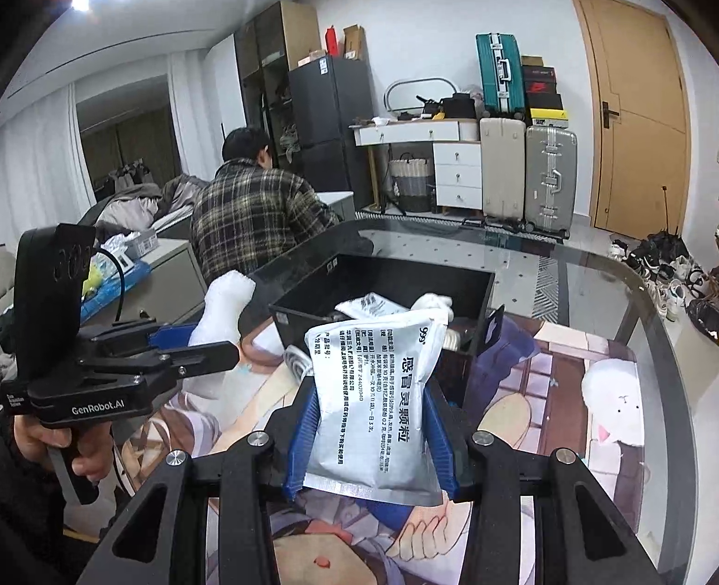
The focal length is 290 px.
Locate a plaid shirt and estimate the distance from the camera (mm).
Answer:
(253, 211), 765 mm

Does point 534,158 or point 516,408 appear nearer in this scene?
point 516,408

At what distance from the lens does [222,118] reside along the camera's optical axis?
8.619ft

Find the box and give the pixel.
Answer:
(308,314)

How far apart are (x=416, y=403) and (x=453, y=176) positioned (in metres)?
2.015

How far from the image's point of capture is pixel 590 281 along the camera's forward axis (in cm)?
34.9

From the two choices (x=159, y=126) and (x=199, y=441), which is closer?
(x=199, y=441)

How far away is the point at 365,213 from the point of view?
7.661 feet

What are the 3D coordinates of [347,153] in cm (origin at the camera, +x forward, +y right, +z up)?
(214.0, -10.8, 113.7)

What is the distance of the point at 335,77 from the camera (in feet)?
5.956

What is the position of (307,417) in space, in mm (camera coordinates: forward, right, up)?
(92, -19, -43)

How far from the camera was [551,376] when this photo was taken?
0.214 m

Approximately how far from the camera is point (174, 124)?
2.468 meters

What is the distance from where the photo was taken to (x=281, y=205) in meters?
0.806

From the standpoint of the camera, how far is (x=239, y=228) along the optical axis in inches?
30.25

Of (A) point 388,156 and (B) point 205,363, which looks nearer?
(B) point 205,363

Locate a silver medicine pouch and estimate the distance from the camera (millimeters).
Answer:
[375, 388], 111 millimeters

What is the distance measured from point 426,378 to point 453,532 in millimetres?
120

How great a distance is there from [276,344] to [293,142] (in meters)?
2.669

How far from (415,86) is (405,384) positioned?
249.5 centimetres
